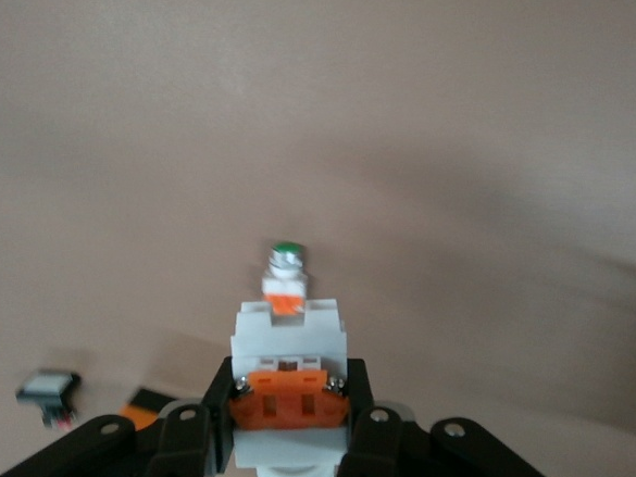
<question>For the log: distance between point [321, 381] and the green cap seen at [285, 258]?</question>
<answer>251 millimeters.</answer>
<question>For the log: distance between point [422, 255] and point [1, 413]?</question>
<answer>499 millimeters.</answer>
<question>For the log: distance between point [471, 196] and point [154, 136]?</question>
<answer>294 millimeters.</answer>
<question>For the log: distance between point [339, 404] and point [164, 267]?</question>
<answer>327 millimeters.</answer>
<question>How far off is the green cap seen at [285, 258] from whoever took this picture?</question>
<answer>383 millimeters.</answer>
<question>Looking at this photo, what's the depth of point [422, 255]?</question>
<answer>402 millimeters.</answer>
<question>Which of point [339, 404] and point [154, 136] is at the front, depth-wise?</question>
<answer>Point [339, 404].</answer>
